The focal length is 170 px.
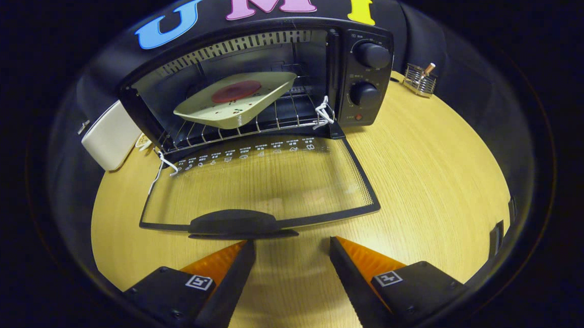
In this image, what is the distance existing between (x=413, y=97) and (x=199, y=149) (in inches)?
21.52

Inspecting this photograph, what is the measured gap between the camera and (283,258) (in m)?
0.14

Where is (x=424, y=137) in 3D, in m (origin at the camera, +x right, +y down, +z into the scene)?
(0.250, -0.064, 0.238)

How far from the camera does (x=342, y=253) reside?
103 millimetres

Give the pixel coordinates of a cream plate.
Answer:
(236, 100)

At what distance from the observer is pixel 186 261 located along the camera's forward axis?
0.14m

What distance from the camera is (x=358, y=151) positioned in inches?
9.02

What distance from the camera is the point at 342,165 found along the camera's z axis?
0.704 ft

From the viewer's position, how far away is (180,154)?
0.773 feet

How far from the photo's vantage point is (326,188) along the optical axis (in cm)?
19.5

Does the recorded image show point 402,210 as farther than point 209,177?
No

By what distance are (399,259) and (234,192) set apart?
0.730 ft

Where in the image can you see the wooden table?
[441,179]

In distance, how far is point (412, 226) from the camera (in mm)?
146

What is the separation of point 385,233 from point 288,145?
7.39 inches

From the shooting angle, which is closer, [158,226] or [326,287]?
[326,287]

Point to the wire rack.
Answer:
(284,113)

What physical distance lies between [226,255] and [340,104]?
22.1 cm

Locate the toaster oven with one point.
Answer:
(274,78)

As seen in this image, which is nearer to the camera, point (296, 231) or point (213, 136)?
point (296, 231)

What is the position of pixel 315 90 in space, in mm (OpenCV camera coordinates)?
(34, -123, 220)
